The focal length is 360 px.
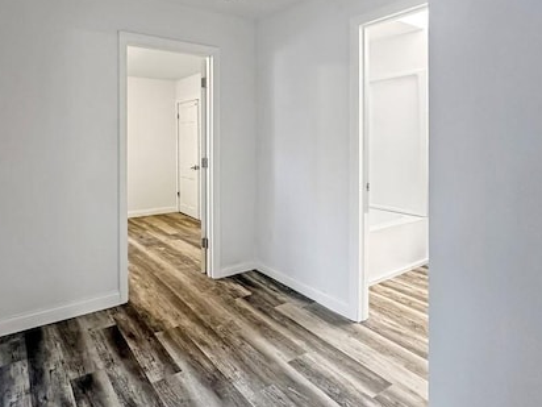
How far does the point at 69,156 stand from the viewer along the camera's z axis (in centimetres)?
235

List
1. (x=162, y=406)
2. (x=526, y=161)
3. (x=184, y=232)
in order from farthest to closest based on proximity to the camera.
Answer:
(x=184, y=232) → (x=162, y=406) → (x=526, y=161)

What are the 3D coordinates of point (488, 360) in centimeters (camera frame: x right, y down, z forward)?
(67, 48, 127)

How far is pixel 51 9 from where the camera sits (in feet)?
6.97

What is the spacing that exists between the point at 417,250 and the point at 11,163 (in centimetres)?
367

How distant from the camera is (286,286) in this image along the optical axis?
3.24m

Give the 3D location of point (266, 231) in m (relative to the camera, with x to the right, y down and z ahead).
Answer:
(-0.07, 0.24, 3.44)

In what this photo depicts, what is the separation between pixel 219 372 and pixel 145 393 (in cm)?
40

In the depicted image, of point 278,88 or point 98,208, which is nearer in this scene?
point 98,208

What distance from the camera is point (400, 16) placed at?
2.22 metres

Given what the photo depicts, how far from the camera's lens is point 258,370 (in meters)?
2.09

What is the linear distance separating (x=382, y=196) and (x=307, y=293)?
4.81ft

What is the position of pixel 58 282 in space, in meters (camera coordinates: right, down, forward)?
(-1.50, 0.54, 2.42)

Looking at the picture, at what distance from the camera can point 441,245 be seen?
1.36 m

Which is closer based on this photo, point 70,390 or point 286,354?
point 70,390

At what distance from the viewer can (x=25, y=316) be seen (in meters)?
2.30

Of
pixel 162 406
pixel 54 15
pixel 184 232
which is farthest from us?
pixel 184 232

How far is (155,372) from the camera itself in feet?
6.60

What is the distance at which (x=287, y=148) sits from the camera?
3.09 meters

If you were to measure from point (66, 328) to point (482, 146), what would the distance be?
2568 millimetres

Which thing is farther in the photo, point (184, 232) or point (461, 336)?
point (184, 232)

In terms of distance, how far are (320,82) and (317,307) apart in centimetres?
173

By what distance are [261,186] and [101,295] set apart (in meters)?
1.66
